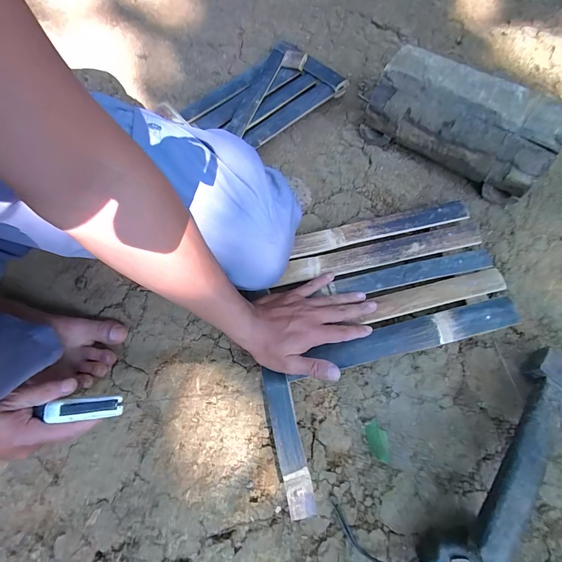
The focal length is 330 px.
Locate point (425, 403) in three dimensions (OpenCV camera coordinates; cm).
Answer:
(19.0, 15.9, 42.8)

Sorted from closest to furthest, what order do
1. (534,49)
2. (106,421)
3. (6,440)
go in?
(6,440), (106,421), (534,49)

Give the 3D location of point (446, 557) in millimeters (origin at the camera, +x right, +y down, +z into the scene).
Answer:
(174, 289, 348)

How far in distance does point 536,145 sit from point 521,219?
4.91 inches

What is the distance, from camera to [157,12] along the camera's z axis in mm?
812

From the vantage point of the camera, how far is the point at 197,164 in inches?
14.07

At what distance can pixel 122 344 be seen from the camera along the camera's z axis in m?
0.475

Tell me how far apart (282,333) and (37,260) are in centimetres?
43.2

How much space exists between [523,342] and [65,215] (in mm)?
548

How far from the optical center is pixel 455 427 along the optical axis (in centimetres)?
41.6

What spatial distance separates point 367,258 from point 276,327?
0.178m

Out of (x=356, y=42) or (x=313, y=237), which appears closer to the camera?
(x=313, y=237)

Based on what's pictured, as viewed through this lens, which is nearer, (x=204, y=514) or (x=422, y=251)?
(x=204, y=514)

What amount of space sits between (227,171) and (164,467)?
0.373 metres

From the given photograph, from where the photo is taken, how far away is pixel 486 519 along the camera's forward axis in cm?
33.4

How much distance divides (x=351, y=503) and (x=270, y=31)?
0.896 meters

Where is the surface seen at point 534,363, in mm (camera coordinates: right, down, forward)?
(323, 104, 411)

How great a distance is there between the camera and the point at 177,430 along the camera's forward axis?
0.440m

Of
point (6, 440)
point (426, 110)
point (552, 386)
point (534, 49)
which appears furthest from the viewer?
point (534, 49)

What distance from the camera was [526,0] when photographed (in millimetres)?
708

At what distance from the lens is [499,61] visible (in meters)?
0.646

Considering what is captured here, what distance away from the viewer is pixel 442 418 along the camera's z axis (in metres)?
0.420
